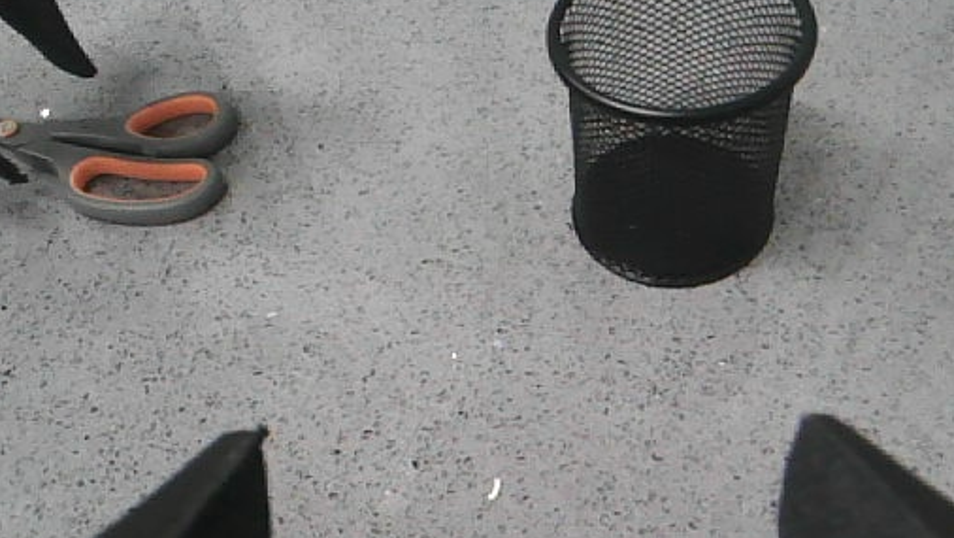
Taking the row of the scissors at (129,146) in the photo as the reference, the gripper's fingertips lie below it.
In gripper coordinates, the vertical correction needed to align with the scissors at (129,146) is 3.9 centimeters down.
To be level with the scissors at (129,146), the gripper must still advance 31.6 centimeters.
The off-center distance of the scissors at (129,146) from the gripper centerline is 18.0 centimeters to the left.
